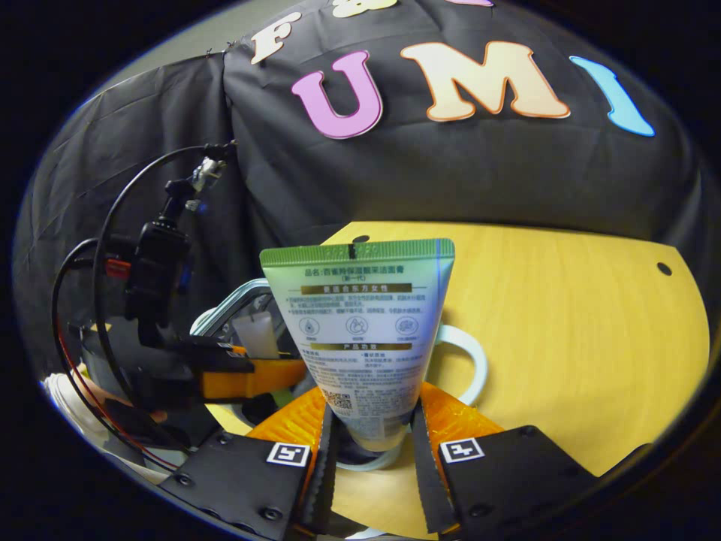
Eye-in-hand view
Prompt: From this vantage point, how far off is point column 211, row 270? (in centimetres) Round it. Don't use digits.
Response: Ninety-three centimetres

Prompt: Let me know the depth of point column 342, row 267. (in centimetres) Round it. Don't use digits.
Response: Six centimetres

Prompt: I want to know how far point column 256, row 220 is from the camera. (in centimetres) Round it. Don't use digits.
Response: Ninety-eight centimetres

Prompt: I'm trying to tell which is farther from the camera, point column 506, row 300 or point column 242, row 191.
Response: Point column 242, row 191

